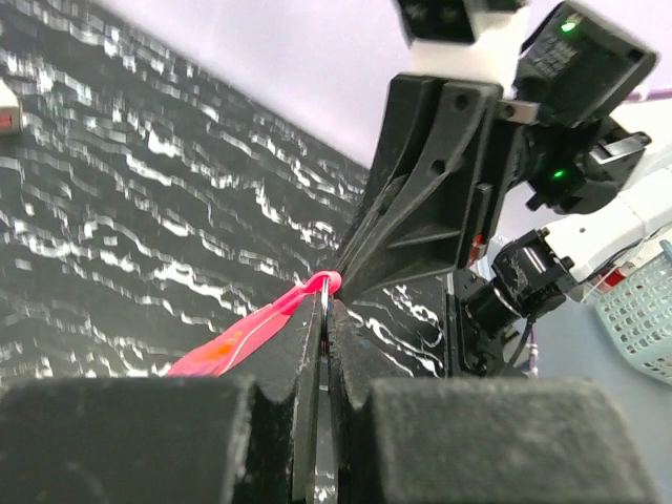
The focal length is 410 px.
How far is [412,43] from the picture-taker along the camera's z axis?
0.742 feet

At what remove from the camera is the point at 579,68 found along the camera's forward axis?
231mm

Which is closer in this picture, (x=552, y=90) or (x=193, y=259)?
(x=552, y=90)

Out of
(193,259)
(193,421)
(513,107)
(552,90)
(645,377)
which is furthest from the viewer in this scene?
(645,377)

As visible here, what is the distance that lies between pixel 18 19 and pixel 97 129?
0.689 feet

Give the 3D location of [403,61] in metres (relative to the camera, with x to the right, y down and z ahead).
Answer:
(0.119, -0.304, 0.644)

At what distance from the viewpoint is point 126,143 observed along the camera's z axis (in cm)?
46.0

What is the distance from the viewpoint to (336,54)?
25.78 inches

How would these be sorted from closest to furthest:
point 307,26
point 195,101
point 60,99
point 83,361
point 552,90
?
1. point 552,90
2. point 83,361
3. point 60,99
4. point 195,101
5. point 307,26

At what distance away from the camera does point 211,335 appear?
357mm

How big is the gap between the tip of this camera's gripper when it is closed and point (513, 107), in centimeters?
13.9

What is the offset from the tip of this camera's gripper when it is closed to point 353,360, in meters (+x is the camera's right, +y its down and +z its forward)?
(0.007, 0.003, -0.063)

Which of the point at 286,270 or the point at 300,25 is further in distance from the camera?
the point at 300,25

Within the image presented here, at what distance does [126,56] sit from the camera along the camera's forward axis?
0.57 metres

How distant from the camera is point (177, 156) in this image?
1.598 ft

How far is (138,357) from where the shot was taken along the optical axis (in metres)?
0.31

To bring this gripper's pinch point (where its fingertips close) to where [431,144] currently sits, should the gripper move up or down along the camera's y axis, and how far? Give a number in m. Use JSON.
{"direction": "up", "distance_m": 0.074}

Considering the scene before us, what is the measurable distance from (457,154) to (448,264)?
64 millimetres

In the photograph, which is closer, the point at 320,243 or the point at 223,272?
the point at 223,272

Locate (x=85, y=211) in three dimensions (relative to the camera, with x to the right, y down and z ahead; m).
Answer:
(-0.223, -0.040, 0.375)

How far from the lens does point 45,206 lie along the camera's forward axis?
1.172 ft

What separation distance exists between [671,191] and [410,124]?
1.207 ft

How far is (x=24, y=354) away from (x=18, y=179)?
0.17m

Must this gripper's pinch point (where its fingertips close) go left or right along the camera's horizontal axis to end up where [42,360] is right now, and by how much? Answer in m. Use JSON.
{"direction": "left", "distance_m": 0.195}

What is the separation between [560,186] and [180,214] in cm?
35.0

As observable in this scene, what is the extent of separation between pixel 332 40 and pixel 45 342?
0.57 m

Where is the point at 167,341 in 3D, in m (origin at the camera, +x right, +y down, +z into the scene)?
(-0.131, 0.071, 0.333)
